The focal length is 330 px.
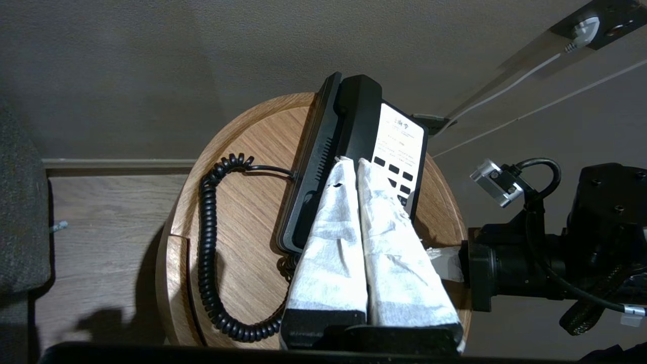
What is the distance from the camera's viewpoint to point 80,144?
23.90 inches

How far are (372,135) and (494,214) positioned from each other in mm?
853

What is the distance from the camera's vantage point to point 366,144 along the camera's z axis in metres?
0.338

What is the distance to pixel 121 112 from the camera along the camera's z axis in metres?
0.523

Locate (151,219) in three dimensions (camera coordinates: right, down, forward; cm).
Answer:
(-44.3, 8.4, 85.1)

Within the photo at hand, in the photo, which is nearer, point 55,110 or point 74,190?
point 55,110

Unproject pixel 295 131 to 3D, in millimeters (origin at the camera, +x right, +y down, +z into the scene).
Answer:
(-34, -67, 401)

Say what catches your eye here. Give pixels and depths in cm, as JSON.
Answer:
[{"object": "handset", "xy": [354, 111], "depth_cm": 34.4}]

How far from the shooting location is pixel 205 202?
0.323 meters

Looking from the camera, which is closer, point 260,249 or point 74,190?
point 260,249

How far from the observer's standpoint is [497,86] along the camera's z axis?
704 mm

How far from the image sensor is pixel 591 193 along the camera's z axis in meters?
0.242

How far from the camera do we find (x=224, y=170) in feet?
1.120

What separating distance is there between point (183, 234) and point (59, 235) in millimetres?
641

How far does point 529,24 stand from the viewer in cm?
51.2

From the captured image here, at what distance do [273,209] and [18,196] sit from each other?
14.23 inches

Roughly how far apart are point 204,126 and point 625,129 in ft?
2.965

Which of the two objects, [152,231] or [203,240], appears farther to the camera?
[152,231]
